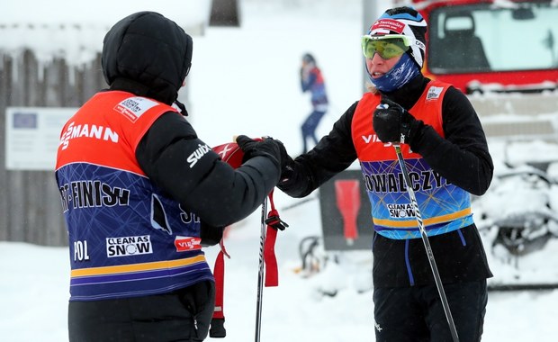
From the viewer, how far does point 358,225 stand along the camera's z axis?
16.0 metres

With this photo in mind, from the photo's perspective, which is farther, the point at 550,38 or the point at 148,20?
the point at 550,38

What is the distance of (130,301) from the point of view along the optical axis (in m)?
5.29

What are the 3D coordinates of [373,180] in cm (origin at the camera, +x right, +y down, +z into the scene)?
(40, 4, 734)

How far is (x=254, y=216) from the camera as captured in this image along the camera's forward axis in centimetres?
2512

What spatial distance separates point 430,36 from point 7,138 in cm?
564

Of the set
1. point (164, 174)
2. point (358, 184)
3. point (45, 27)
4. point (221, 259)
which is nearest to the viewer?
point (164, 174)

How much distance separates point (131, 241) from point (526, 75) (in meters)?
13.1

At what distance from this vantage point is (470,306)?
6.80 metres

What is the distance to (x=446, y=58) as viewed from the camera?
18.0m

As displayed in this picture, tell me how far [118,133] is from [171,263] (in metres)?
0.44

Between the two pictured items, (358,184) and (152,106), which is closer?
(152,106)

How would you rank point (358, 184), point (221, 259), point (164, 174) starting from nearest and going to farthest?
point (164, 174) → point (221, 259) → point (358, 184)

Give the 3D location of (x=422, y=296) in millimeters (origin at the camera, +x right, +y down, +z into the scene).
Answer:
(573, 501, 6953)

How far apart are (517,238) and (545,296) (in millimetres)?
542

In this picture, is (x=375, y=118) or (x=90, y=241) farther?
(x=375, y=118)

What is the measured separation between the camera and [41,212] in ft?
68.9

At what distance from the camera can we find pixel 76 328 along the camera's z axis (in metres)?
5.37

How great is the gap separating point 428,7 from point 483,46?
762 millimetres

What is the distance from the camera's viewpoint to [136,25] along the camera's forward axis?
5.46 metres

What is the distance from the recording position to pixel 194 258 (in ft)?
18.2

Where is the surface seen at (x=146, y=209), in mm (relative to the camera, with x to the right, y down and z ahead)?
(-404, 116, 5309)

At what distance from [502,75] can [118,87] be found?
12.6 metres
